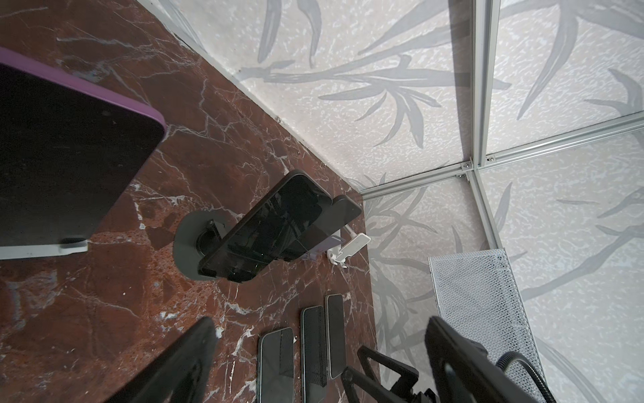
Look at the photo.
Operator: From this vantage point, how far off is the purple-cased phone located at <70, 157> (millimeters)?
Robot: Roughly 120 mm
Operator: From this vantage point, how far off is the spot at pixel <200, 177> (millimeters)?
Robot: Roughly 307 mm
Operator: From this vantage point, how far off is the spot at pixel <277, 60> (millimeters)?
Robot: Roughly 408 mm
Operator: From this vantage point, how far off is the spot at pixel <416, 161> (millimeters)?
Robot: Roughly 737 mm
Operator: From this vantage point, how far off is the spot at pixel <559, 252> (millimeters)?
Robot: Roughly 580 mm
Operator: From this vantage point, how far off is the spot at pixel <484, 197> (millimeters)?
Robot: Roughly 674 mm
